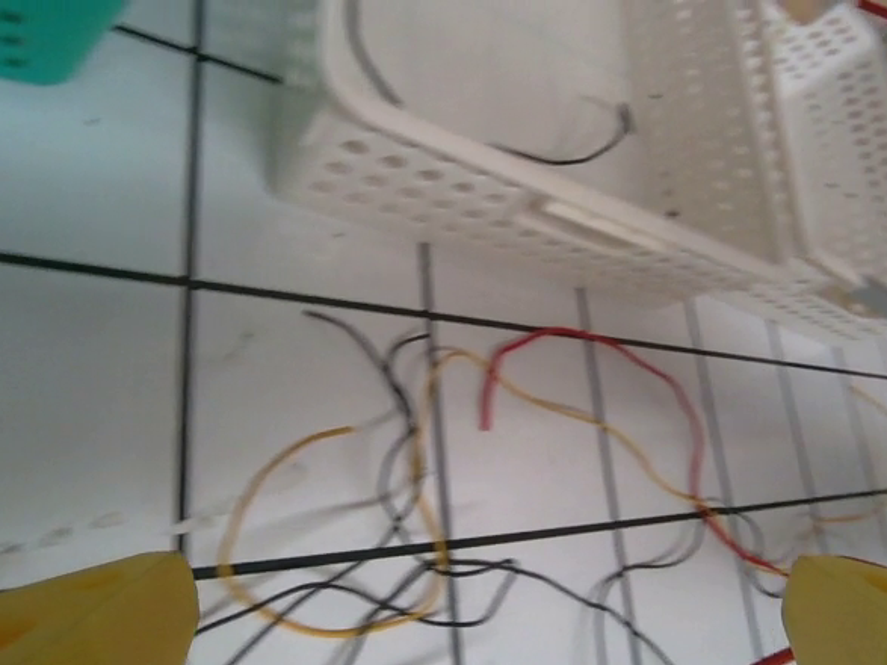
Q: How far is the teal basket at 49,37 displaced sideways from the gripper fingers, in inches? Number only. Positive means left.
A: 4.9
Q: Work out how far left or right the white basket at 414,170 is from the claw. In inches, please. Number only. Count left as positive.
A: 1.0
Q: If the gripper moves 14 inches in the direction it points, is it still short of the white basket at 414,170, or not?
A: no
Q: Up or down in my own frame, to aim at the white basket at 414,170?
A: up
